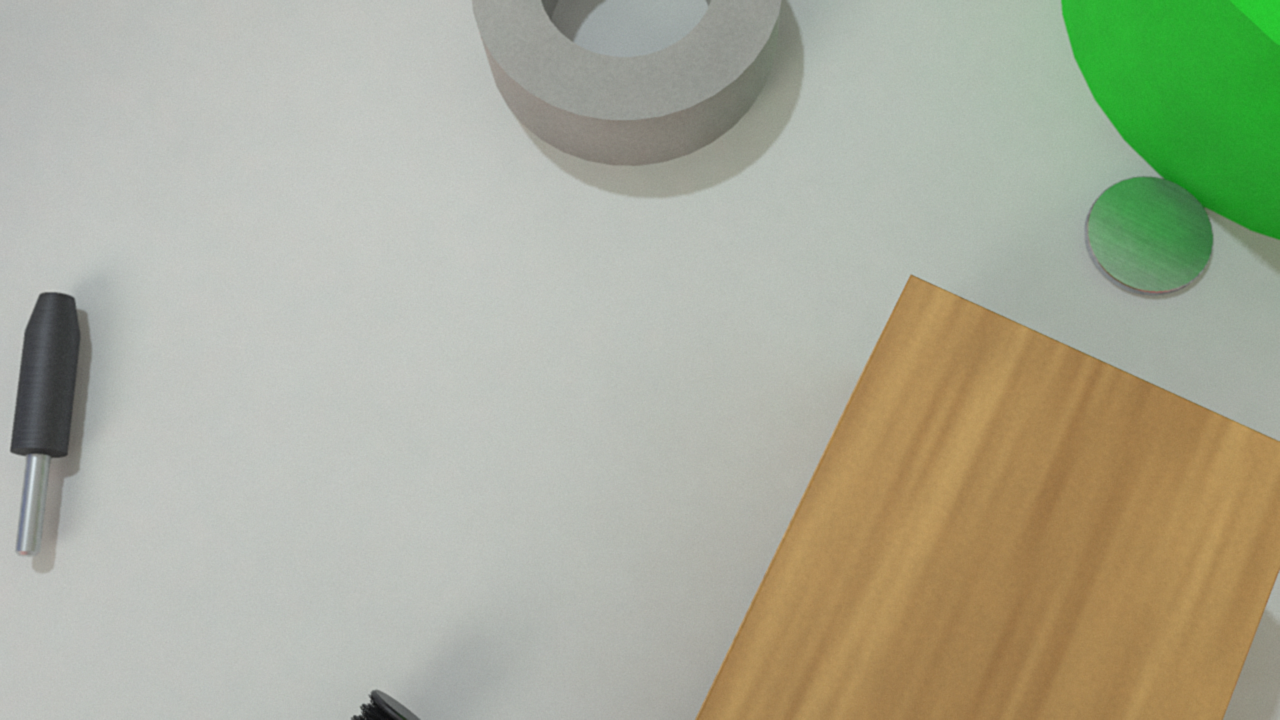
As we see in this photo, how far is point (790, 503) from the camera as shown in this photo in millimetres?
221

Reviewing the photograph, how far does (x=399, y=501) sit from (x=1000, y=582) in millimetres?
106

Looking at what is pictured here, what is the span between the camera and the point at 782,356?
0.747 feet

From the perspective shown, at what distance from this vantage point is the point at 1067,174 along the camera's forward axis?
23.5 cm

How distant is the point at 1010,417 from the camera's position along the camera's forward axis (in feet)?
0.563

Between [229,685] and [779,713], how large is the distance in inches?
4.06

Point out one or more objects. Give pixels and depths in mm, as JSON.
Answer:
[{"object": "coin", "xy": [1148, 235], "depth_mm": 229}]

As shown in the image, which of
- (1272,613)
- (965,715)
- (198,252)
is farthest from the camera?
(198,252)

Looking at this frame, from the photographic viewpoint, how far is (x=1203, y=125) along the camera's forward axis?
0.215 m

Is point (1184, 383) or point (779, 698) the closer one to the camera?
point (779, 698)

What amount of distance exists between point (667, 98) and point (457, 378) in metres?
0.062

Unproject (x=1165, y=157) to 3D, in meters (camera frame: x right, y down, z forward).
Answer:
(0.095, -0.037, 0.229)

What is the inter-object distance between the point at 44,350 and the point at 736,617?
0.130 metres

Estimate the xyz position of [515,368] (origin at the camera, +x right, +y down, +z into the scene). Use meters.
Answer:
(-0.022, 0.002, 0.229)

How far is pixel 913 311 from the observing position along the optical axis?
0.176 meters

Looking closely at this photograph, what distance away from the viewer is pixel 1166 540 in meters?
0.166

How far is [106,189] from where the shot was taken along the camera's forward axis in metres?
0.242

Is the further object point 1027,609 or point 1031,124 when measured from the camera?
point 1031,124
